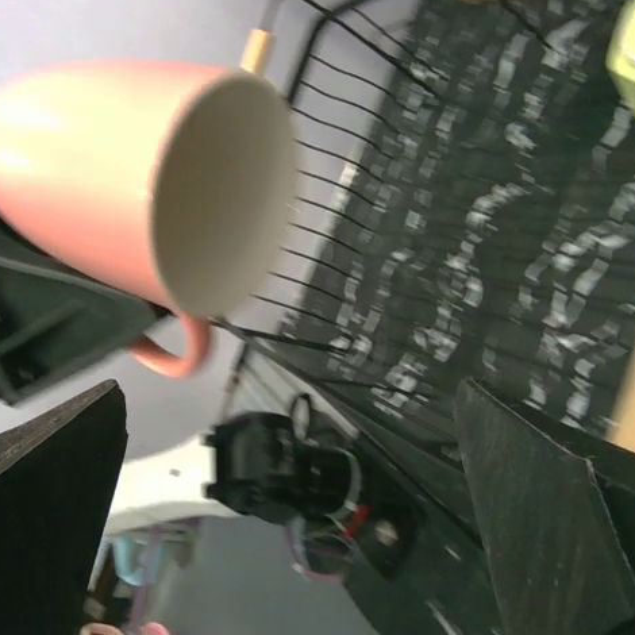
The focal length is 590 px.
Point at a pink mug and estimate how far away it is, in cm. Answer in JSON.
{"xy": [133, 156], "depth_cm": 16.2}
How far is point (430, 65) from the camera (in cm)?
64.1
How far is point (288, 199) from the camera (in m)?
0.20
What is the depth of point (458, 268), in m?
0.53
